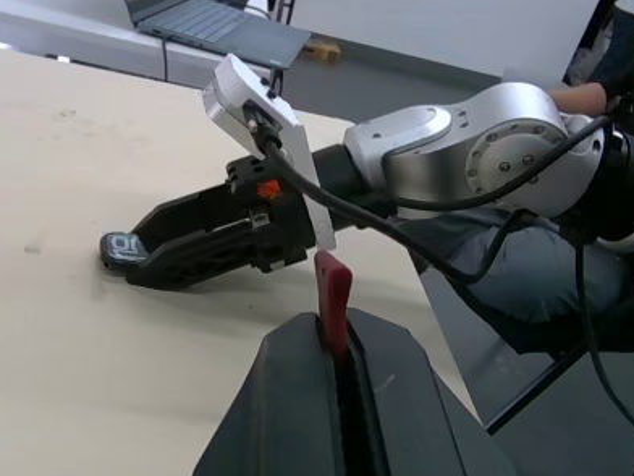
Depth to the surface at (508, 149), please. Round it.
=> 33 cm
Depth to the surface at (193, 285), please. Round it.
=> 36 cm
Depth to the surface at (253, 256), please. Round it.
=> 35 cm
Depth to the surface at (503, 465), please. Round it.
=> 7 cm
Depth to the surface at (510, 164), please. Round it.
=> 33 cm
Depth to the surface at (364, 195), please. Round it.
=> 35 cm
